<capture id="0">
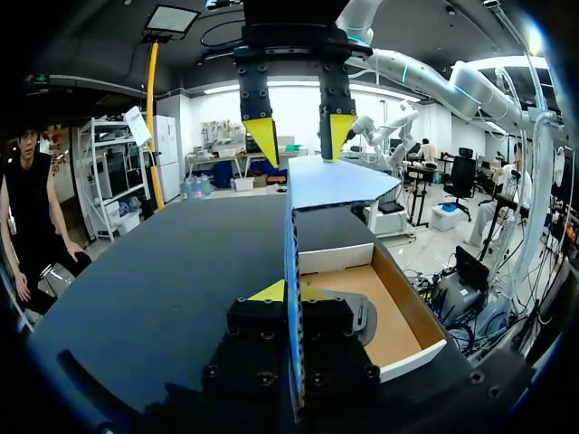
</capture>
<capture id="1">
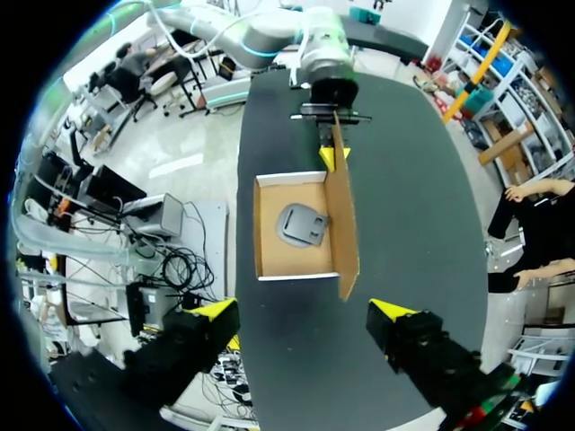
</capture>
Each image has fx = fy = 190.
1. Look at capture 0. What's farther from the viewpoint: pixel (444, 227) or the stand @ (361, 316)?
Pixel (444, 227)
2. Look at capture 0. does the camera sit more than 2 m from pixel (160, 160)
Yes
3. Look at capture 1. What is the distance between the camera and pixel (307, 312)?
About 0.34 m
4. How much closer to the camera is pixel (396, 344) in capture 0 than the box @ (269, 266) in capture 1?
0.21 m
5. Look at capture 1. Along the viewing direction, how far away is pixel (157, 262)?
About 0.91 m
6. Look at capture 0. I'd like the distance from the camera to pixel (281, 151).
About 4.41 m
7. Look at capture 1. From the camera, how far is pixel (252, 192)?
About 0.39 m
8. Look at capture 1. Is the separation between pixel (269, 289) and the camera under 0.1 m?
No
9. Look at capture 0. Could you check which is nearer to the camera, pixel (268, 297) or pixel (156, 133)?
Pixel (268, 297)
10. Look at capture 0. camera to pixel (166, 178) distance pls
About 3.48 m
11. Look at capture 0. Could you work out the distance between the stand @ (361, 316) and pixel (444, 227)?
About 2.49 m
